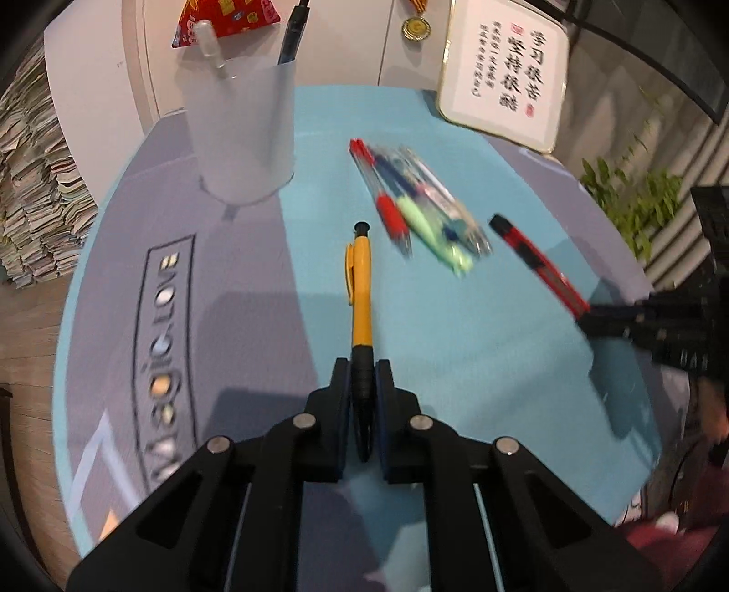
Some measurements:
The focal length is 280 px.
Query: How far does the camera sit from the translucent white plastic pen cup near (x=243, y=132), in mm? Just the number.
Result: 134
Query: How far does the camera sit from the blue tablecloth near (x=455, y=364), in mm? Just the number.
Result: 139
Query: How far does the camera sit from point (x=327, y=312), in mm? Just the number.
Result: 145
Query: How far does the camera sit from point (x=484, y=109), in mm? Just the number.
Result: 287
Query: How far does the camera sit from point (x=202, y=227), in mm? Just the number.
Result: 165
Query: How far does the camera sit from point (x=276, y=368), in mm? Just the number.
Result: 126
